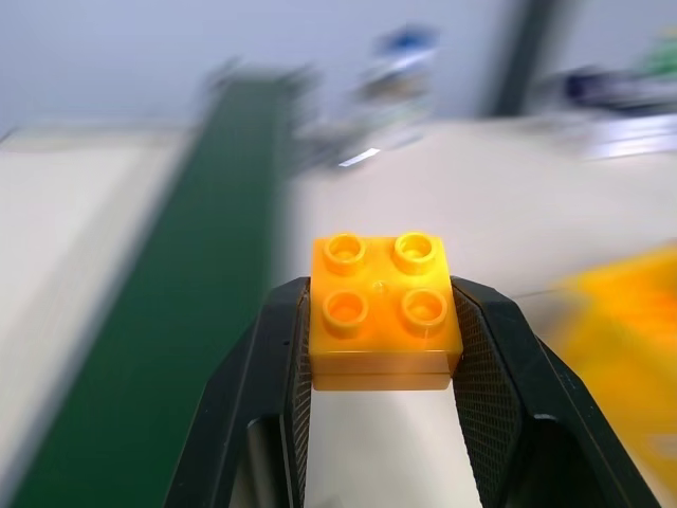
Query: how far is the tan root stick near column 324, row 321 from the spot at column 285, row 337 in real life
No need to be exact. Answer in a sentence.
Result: I can't see the tan root stick here.
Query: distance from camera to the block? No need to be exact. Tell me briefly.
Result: Roughly 87 millimetres.
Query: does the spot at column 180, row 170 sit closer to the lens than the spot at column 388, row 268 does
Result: Nope.
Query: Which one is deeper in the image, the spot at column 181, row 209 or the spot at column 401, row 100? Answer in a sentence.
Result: The spot at column 401, row 100 lies farther out.
